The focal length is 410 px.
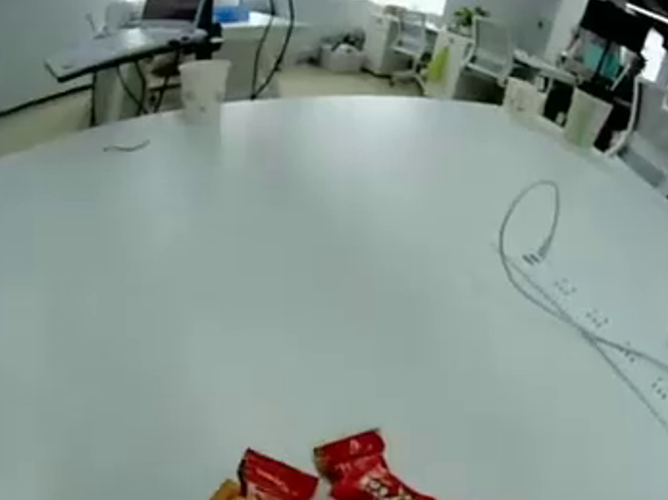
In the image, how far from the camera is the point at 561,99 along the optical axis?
312.8 centimetres

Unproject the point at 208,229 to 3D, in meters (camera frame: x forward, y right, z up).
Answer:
(0.325, -0.103, 0.019)

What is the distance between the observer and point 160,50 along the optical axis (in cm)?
57.8

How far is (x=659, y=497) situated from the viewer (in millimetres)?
157

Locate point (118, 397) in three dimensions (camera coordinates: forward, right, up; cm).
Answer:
(19.5, -12.3, -7.6)

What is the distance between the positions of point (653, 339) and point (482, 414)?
0.698 feet

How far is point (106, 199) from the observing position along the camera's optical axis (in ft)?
1.171

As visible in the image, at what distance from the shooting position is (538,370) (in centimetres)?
23.9

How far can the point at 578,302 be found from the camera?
0.302 meters

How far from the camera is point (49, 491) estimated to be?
0.142 metres

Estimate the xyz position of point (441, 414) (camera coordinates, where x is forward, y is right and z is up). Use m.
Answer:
(0.206, 0.059, -0.091)

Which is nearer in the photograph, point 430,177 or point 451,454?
point 451,454

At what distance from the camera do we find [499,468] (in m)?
0.180

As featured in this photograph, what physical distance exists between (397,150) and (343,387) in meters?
0.357

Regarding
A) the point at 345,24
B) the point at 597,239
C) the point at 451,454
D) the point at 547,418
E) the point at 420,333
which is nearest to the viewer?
the point at 451,454

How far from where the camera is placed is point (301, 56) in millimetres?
4330

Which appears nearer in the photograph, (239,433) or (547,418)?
(239,433)

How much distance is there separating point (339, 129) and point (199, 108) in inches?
7.74

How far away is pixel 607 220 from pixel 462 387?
0.389 metres

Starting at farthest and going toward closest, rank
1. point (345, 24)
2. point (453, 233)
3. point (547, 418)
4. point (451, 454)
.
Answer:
point (345, 24) → point (453, 233) → point (547, 418) → point (451, 454)

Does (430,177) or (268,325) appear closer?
(268,325)

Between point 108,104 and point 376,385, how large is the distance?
75.28 inches

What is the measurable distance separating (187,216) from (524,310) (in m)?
0.288
